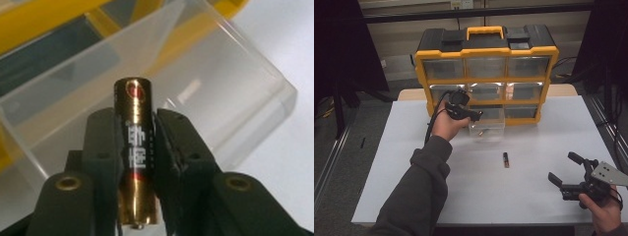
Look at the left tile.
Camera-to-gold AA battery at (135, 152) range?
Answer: 9.1 cm
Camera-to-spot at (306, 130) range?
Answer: 29.0 cm
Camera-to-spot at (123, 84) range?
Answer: 10.1 cm
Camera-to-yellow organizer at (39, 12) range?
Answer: 11.5 cm
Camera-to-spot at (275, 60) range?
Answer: 31.7 cm
